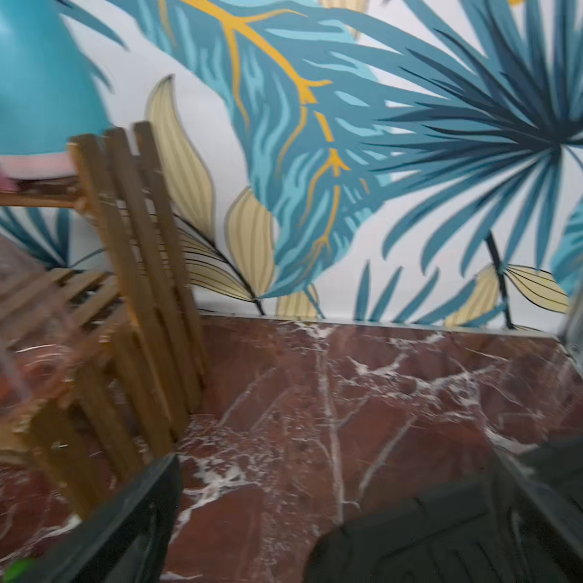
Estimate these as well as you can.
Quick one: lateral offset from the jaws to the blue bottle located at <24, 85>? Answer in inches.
8.2 inches left.
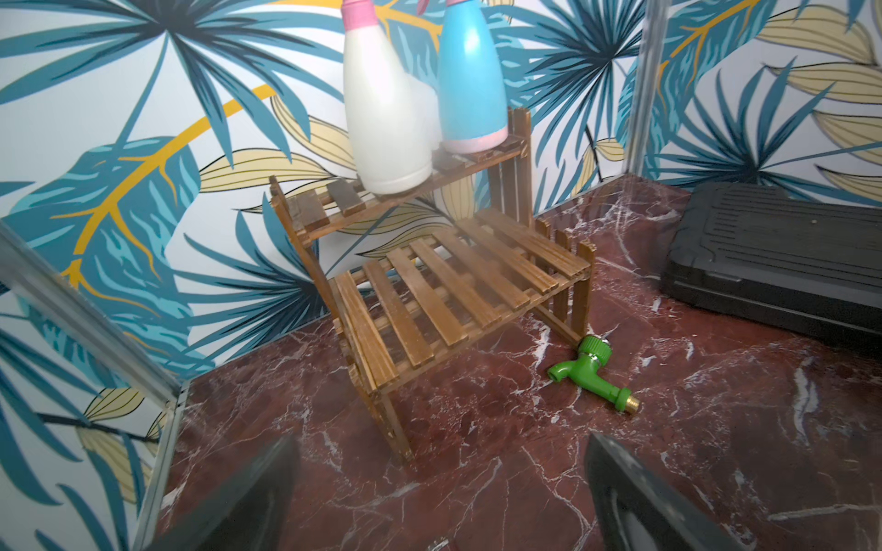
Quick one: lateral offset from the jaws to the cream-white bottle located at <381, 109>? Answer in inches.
2.2 inches left.
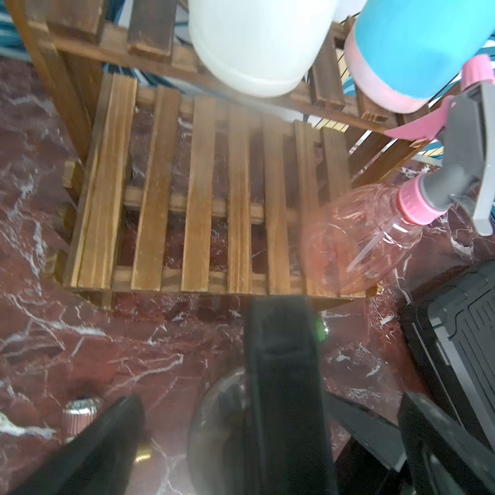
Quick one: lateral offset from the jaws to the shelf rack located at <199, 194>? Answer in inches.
2.8 inches left.
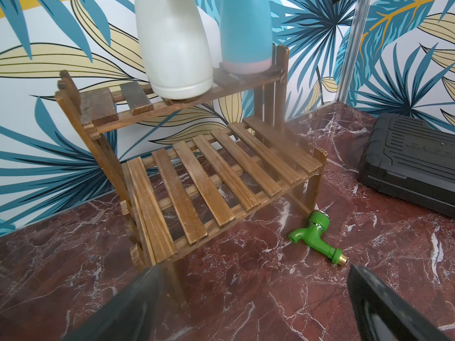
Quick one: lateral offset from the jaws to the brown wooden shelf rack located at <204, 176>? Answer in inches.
3.2 inches left.
